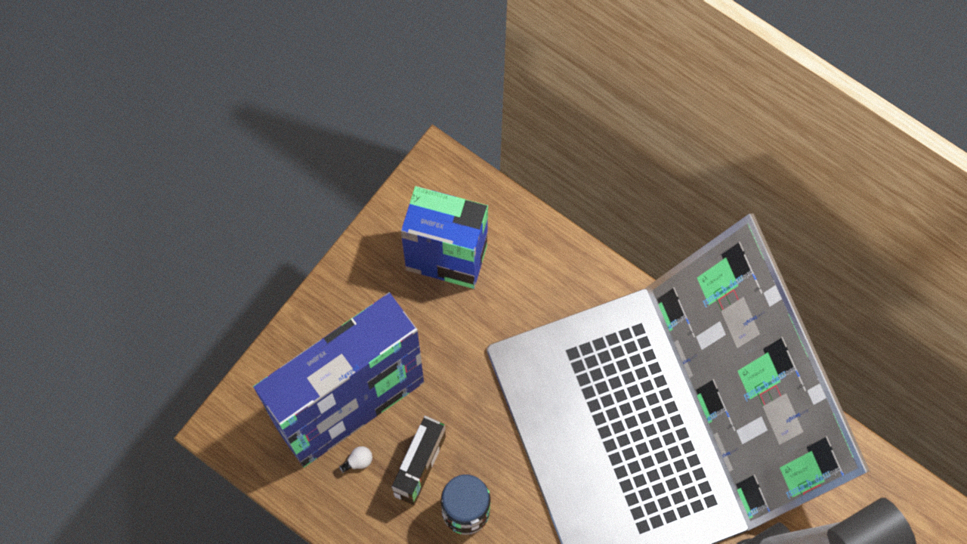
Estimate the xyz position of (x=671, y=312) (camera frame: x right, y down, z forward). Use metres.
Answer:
(0.252, 0.054, 2.096)

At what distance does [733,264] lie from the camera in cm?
200.4

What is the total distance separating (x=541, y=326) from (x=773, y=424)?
0.339 metres

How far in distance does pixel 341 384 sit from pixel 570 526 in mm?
392

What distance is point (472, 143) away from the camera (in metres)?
2.938

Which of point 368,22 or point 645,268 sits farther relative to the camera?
point 368,22

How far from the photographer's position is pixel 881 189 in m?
1.944

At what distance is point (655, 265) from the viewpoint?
8.855 feet

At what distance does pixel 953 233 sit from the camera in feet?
6.290

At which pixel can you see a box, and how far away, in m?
[344,380], 1.829 m

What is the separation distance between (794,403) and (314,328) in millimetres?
645

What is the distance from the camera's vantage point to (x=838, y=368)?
2.540 m

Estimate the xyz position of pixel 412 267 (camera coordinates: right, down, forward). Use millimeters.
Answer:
(-97, -6, 2129)

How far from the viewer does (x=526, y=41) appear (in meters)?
2.272

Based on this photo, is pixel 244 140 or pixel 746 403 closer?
pixel 746 403

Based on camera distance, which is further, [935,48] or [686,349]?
[935,48]

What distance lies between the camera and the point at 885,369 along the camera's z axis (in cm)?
241.4

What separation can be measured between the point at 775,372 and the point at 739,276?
0.130 metres
